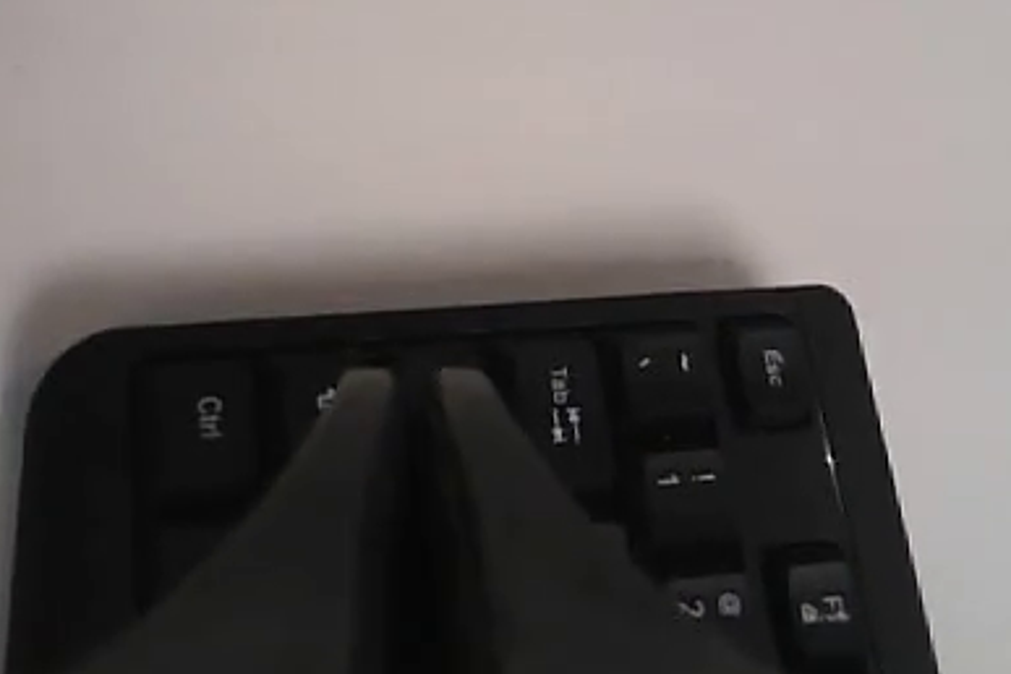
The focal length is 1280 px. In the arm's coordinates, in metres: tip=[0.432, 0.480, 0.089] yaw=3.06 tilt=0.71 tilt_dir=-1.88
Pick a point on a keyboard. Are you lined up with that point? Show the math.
Keyboard: at (709, 427)
Going straight down, the gripper lands at: (280, 567)
Gap right in the image ≈ 0.066 m
Gap up in the image ≈ 0.022 m
Image right, in the arm's axes = (cos(yaw), sin(yaw)) = (cos(3.06), sin(3.06)) = (-0.997, 0.082)
Image up, in the arm's axes = (-sin(yaw), cos(yaw)) = (-0.082, -0.997)
Move = gap right · image right + gap up · image up = 0.066 · (-0.997, 0.082) + 0.022 · (-0.082, -0.997) = (-0.068, -0.017) m
Target = tip + move = (0.432, 0.480) + (-0.068, -0.017) = (0.364, 0.463) m
Length of the move = √((-0.068)² + (-0.017)²) = 0.070 m
Lined up (within 0.02 m)? 0.070 ≥ 0.02, so no
